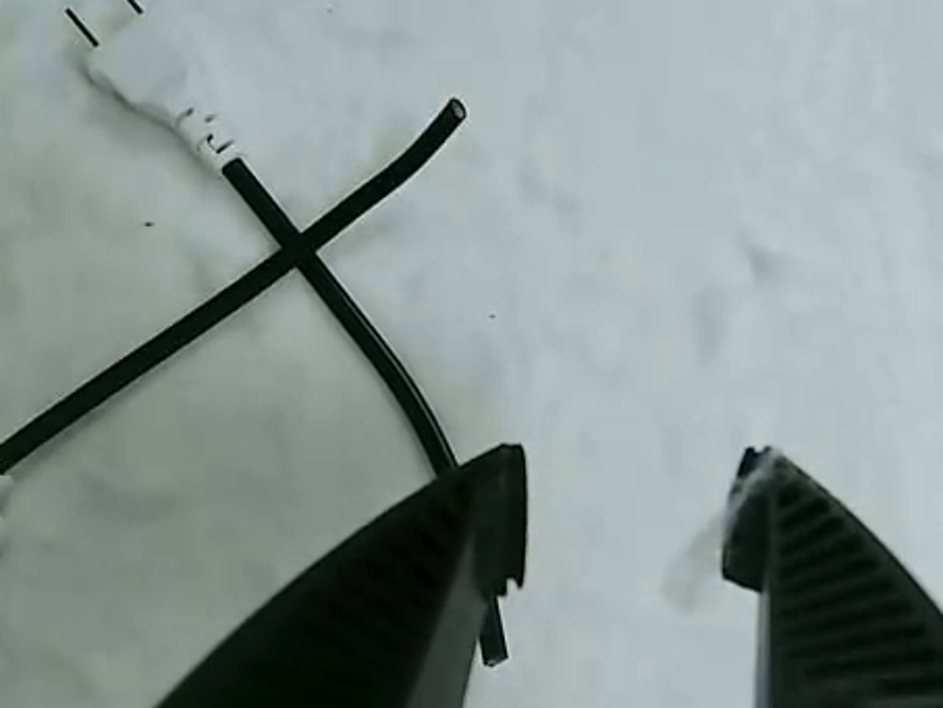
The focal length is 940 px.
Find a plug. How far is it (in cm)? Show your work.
Location: (140, 63)
Opposite edges: (129, 106), (186, 48)
Apparent size = sqrt((186 - 129)^2 + (106 - 48)^2) = 81 px
True size ≈ 1.9 cm
Distance from the camera = focal length * true size / apparent size = 940 * 1.9 / 81 = 22.0 cm
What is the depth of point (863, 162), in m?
0.219
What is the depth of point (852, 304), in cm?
21.2
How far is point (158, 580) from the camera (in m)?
0.204
